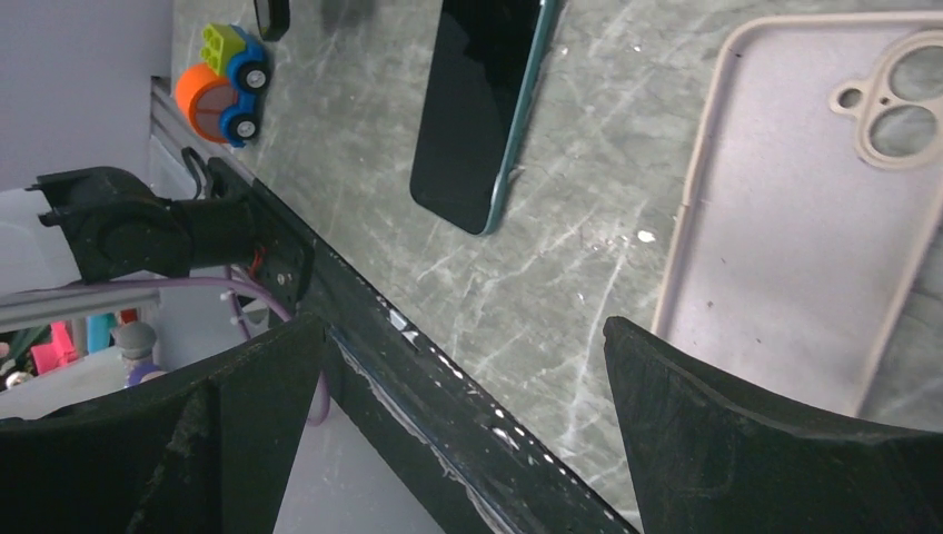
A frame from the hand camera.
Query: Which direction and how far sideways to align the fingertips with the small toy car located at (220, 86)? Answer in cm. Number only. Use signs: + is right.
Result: -21.5
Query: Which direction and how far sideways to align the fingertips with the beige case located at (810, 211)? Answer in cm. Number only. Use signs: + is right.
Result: 12.7
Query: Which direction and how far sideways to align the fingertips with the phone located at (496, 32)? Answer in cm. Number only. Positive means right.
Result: 1.3
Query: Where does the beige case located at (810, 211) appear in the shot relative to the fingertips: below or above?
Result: Above.
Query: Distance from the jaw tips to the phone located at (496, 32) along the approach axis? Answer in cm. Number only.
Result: 16.6
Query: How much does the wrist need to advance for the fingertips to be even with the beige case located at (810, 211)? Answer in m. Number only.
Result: 0.047
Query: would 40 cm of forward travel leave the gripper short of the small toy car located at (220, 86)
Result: No.
